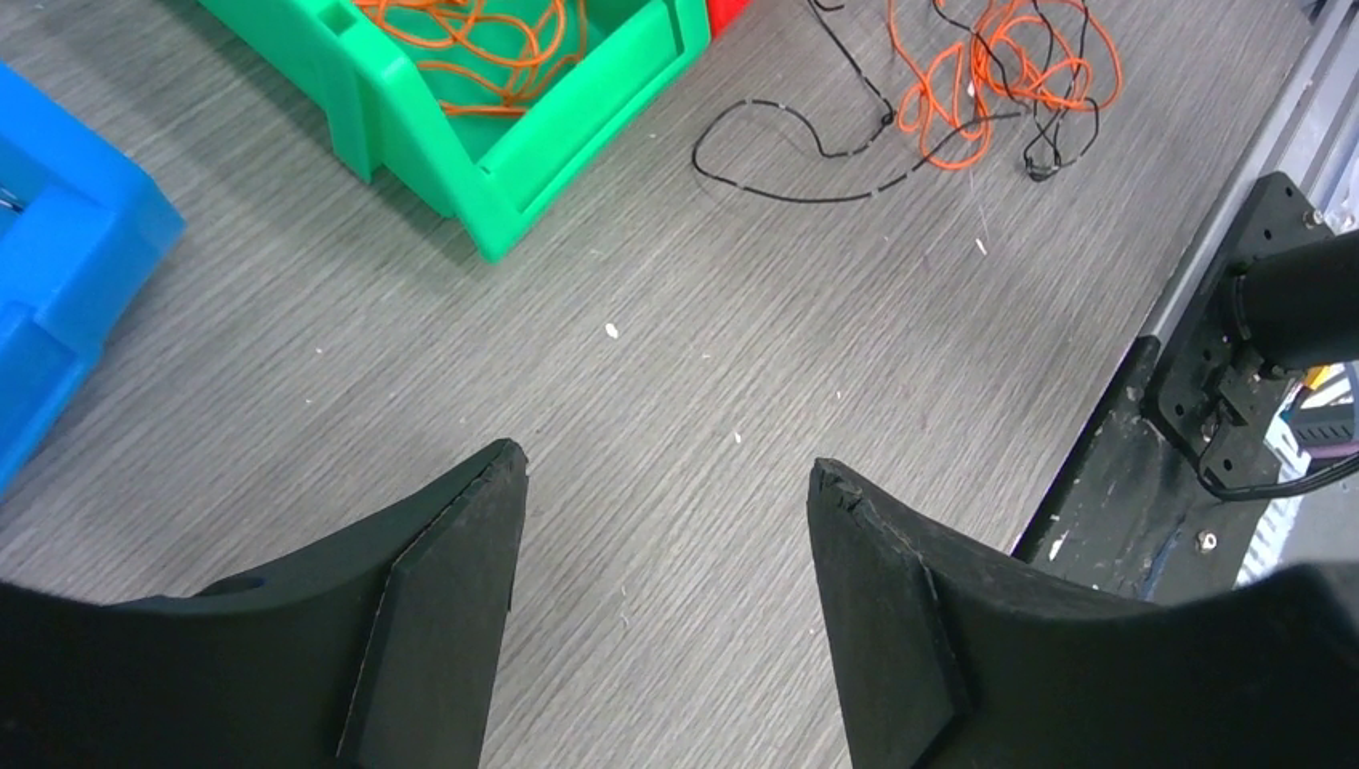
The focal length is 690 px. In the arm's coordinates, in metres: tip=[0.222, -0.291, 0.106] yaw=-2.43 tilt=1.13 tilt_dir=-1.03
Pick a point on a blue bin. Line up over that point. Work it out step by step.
Blue bin: at (92, 225)
Where the gripper would land: (575, 500)
Offset right in the picture ≈ -0.125 m
Offset up in the picture ≈ 0.056 m
Picture right, in the arm's axes = (cos(yaw), sin(yaw)) = (cos(-2.43), sin(-2.43)) = (-0.757, -0.653)
Picture up, in the arm's axes = (-sin(yaw), cos(yaw)) = (0.653, -0.757)
Move = offset right × picture right + offset up × picture up = -0.125 × (-0.757, -0.653) + 0.056 × (0.653, -0.757) = (0.131, 0.039) m
Target = tip + move = (0.222, -0.291) + (0.131, 0.039) = (0.353, -0.252) m
Length of the move = √(0.131² + 0.039²) = 0.137 m
Already lined up (within 0.02 m)? 0.137 ≥ 0.02, so no
